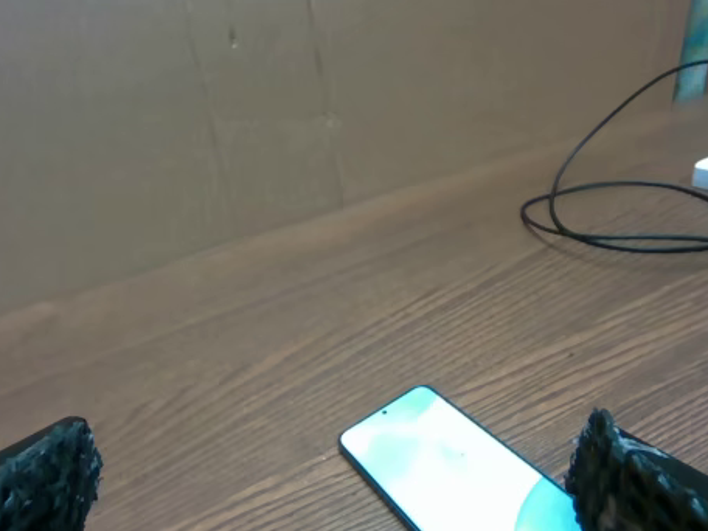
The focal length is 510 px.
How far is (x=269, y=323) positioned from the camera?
454 millimetres

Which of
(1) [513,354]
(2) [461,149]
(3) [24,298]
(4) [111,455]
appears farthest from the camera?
(2) [461,149]

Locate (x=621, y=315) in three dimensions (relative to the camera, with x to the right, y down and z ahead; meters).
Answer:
(0.210, 0.040, 0.397)

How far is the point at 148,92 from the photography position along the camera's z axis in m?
0.531

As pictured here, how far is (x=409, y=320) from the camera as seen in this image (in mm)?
430

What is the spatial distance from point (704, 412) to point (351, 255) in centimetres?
34.0

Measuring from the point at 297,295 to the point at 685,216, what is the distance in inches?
16.07

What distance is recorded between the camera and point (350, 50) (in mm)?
616

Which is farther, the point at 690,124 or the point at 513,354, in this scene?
the point at 690,124

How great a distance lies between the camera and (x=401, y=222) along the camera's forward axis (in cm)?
60.9

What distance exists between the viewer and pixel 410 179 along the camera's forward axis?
28.17 inches

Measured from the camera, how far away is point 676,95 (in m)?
0.910

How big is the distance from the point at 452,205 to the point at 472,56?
224mm

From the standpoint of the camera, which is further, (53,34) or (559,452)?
(53,34)

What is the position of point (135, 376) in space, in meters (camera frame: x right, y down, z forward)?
(-0.179, 0.091, 0.410)

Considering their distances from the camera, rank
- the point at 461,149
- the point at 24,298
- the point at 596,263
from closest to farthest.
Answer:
the point at 596,263 < the point at 24,298 < the point at 461,149

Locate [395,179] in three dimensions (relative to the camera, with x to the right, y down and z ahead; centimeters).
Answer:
(5.7, -12.0, 70.5)

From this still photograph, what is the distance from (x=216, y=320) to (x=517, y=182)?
1.404 feet

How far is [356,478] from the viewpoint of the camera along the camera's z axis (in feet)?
0.969

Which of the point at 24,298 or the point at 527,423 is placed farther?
the point at 24,298

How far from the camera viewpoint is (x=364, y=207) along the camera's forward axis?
0.667 m

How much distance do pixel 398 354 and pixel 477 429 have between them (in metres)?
0.100

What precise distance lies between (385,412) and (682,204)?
431 mm
